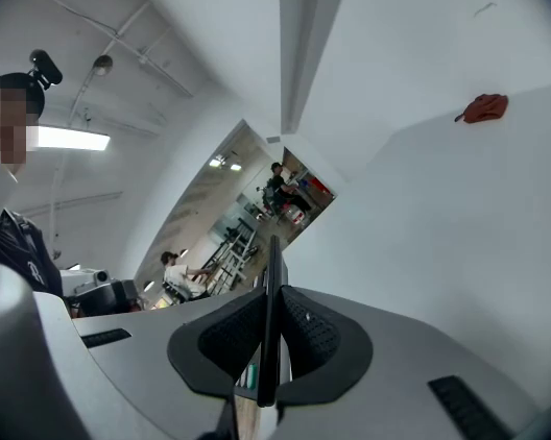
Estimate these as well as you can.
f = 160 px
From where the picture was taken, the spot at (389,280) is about 0.26 meters away.
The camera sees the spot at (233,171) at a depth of 4.95 meters.
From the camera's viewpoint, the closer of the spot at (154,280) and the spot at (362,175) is the spot at (362,175).
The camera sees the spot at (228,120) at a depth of 2.04 meters.
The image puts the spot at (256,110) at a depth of 1.78 meters.
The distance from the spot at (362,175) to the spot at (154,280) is 6.04 meters.
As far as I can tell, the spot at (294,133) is 1.96 meters from the camera.
